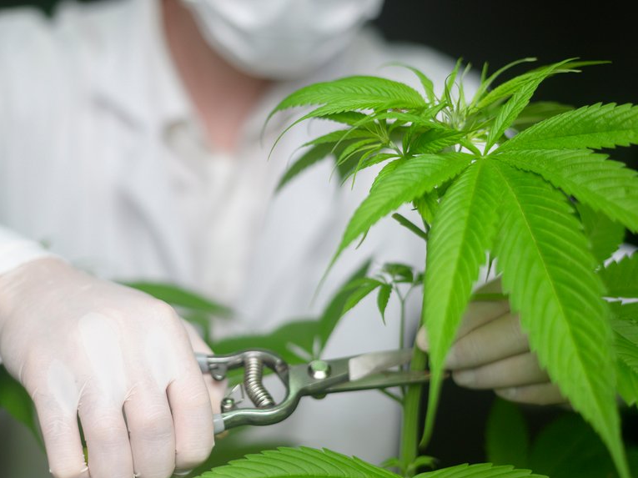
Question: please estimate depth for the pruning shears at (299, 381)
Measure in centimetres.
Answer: 51.5

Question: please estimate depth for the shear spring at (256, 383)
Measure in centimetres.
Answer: 50.7

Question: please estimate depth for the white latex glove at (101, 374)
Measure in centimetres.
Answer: 52.6

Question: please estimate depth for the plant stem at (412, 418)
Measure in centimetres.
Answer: 49.2

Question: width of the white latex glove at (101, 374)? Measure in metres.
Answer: 0.093

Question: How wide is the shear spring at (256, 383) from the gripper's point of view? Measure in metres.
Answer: 0.010

